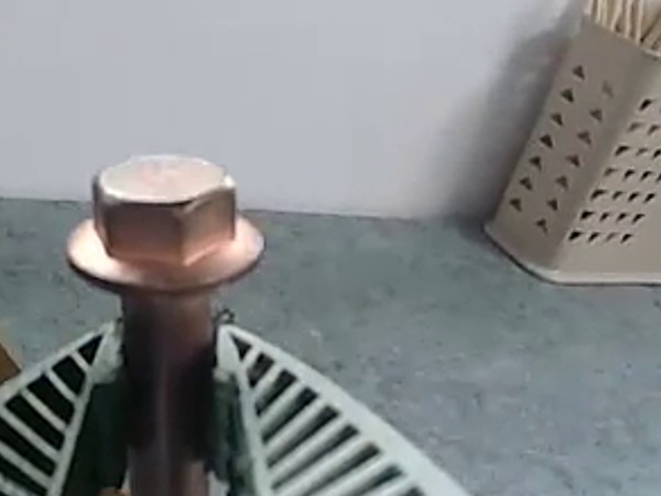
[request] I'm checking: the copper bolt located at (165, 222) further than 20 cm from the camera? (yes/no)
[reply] no
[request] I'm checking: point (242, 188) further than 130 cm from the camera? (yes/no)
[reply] no
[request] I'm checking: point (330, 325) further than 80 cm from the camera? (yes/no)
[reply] no
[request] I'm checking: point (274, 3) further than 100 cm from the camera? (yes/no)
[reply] no
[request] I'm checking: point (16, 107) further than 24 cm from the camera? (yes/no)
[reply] yes
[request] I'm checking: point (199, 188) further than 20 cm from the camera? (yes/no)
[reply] no
